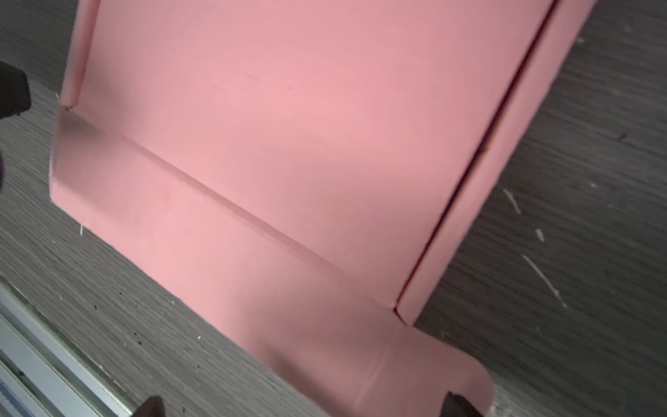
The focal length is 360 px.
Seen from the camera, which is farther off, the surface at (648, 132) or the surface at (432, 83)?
the surface at (648, 132)
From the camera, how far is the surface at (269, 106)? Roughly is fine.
0.11 m
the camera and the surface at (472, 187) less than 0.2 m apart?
yes
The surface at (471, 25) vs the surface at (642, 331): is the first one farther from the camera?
no
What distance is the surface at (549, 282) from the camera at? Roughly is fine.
0.13 m
